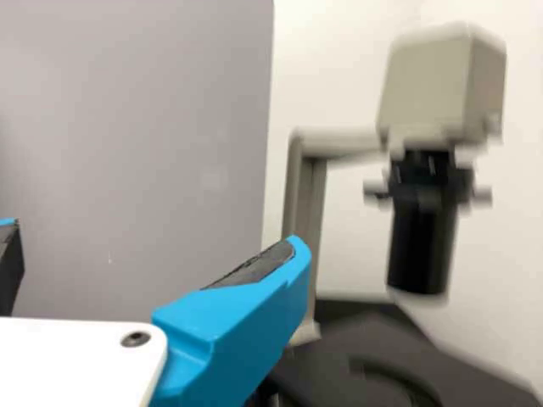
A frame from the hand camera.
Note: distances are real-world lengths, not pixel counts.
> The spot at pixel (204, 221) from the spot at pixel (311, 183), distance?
The estimated distance from the spot at pixel (311, 183) to the spot at pixel (204, 221) is 0.106 metres.
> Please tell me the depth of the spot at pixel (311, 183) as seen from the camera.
In camera coordinates, the spot at pixel (311, 183) has a depth of 0.363 metres.
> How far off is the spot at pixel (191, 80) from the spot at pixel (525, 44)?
The spot at pixel (525, 44) and the spot at pixel (191, 80) are 0.574 metres apart.
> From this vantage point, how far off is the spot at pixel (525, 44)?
The spot at pixel (525, 44) appears at a camera distance of 0.614 metres.
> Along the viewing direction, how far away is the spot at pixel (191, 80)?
In this image, the depth of the spot at pixel (191, 80) is roughly 0.333 metres.
